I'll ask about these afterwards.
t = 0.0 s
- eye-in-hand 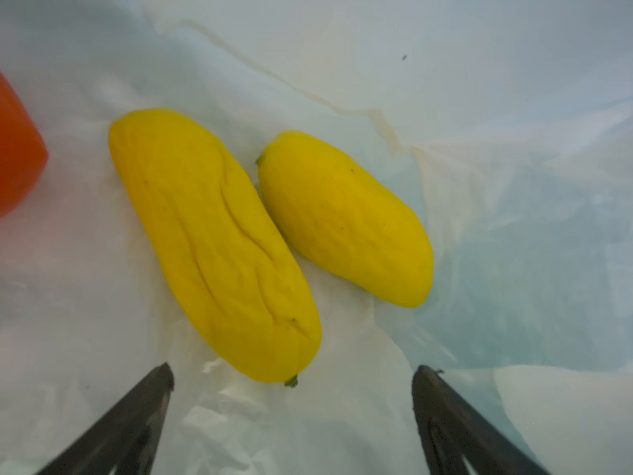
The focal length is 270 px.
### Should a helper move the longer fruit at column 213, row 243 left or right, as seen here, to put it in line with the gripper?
right

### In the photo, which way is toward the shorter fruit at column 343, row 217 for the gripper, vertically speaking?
up

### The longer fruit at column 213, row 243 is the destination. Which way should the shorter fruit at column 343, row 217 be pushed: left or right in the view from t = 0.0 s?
left

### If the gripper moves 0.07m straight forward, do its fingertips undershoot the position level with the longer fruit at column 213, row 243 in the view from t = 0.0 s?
no

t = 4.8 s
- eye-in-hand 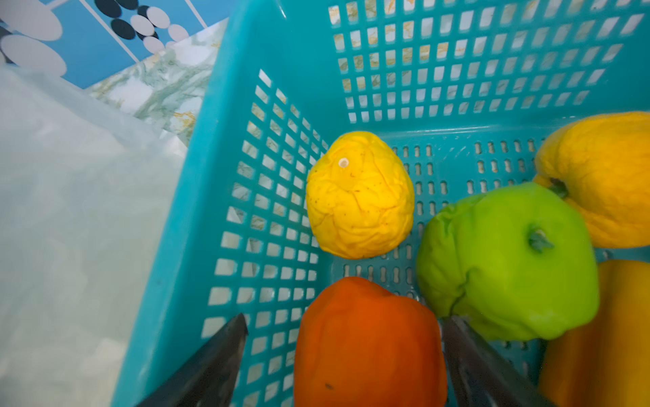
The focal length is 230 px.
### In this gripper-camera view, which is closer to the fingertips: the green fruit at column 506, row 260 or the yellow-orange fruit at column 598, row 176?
the green fruit

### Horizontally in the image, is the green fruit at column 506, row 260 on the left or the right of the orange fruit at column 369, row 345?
right

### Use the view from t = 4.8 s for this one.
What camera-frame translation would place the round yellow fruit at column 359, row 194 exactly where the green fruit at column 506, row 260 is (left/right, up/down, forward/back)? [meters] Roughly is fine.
right 0.06m / down 0.02m / back 0.02m

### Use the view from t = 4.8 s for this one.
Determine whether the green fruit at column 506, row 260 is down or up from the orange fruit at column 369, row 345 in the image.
up

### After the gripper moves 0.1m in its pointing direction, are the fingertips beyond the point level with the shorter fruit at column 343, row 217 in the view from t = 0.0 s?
yes

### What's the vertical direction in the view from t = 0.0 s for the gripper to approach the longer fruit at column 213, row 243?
up

